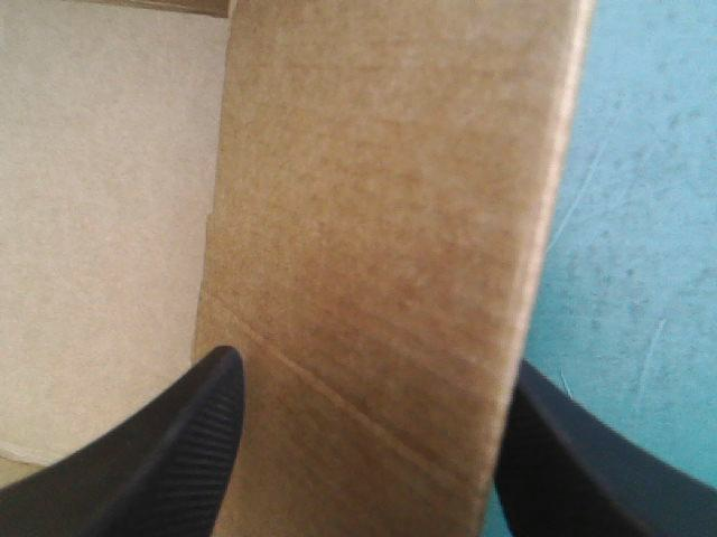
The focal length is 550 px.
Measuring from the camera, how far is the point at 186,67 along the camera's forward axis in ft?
0.639

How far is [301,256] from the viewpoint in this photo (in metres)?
0.125

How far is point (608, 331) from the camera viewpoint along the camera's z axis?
18.1cm

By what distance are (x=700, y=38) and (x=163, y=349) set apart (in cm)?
20.6

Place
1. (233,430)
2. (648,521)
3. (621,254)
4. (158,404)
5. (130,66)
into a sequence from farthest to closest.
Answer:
(130,66) > (621,254) > (233,430) > (158,404) > (648,521)

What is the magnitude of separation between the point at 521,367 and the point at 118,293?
0.158 meters

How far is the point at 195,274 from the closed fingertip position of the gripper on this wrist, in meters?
0.103

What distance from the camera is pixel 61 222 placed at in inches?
8.26

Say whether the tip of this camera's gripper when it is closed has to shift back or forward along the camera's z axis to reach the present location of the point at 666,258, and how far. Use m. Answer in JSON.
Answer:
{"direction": "forward", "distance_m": 0.053}

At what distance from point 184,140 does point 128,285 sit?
5.9 cm

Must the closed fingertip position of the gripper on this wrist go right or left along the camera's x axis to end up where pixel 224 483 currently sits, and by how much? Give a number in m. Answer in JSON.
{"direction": "left", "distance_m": 0.027}

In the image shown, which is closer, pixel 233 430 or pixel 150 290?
pixel 233 430

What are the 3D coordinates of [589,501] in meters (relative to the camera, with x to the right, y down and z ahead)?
(0.030, 0.034, 0.072)

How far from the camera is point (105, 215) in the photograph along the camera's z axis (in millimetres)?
206

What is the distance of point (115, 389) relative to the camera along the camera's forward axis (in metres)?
0.213

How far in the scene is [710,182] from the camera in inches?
6.71

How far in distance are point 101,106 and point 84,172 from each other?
2.5 cm

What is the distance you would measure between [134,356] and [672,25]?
0.213 metres

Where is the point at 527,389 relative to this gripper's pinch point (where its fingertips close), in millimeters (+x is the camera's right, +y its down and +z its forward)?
(29, -6, -23)

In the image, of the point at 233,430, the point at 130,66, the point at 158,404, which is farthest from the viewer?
the point at 130,66

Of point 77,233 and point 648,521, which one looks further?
point 77,233

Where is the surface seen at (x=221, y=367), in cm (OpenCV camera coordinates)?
(-2.6, 2.4, 10.6)

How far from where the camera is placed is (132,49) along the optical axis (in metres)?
0.197

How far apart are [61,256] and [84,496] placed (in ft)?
0.549

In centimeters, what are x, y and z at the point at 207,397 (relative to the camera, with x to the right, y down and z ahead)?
(-2.6, 2.7, 9.7)

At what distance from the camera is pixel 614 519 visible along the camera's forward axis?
66 millimetres

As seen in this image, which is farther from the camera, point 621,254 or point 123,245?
point 123,245
